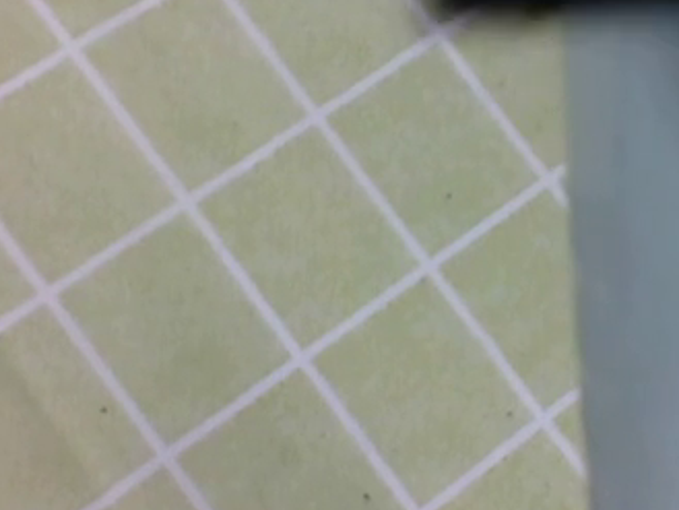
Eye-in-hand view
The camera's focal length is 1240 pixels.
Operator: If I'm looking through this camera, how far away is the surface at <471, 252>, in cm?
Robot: 32.5
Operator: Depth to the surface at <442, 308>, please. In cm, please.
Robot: 32.1
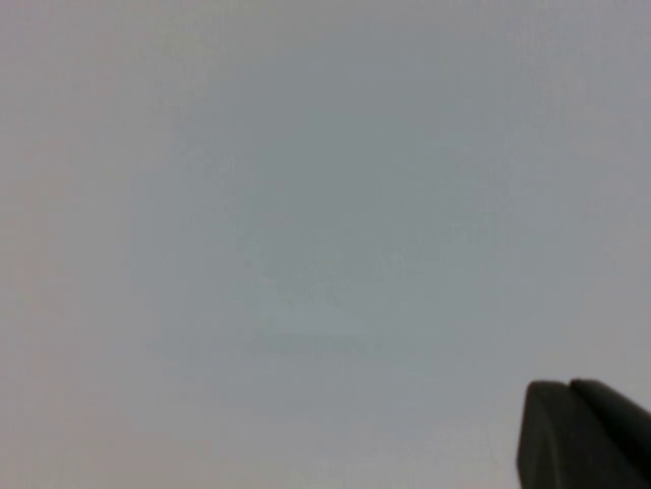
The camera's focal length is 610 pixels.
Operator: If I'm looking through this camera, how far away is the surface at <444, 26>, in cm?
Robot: 47.2
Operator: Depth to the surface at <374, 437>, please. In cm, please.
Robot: 57.5
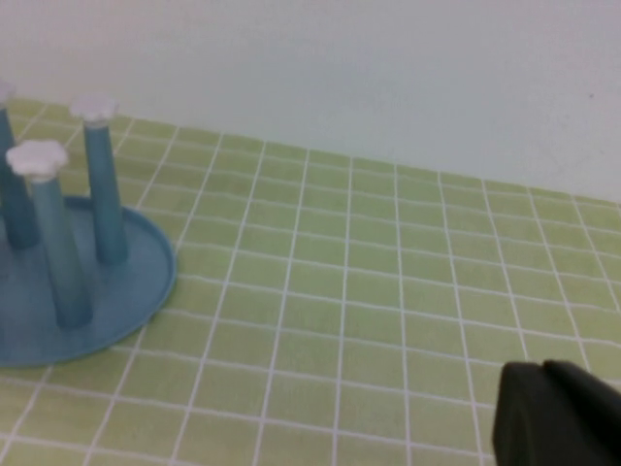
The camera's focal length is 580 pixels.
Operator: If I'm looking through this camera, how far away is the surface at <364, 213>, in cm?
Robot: 57.0
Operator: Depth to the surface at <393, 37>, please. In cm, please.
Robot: 55.8
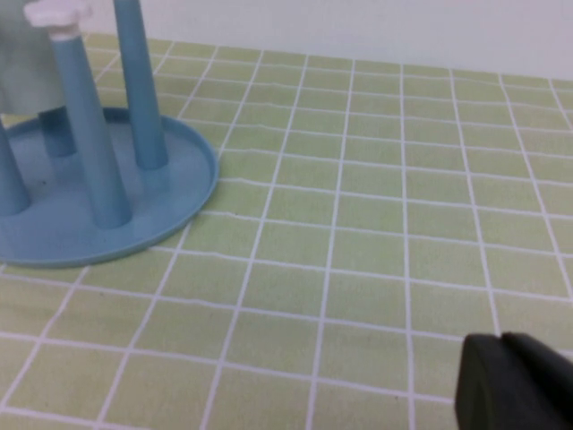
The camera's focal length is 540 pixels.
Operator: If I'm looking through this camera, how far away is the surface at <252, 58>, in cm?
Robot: 55.7
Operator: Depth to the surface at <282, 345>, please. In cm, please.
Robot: 29.0
